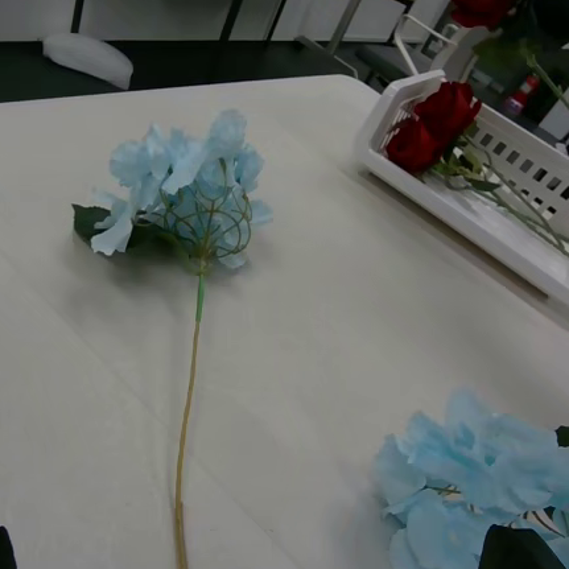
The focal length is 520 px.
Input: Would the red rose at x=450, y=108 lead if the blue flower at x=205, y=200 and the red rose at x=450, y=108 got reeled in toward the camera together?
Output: No.
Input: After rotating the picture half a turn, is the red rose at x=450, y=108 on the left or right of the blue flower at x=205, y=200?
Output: Left.
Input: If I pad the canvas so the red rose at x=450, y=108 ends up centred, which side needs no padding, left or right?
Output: Left.
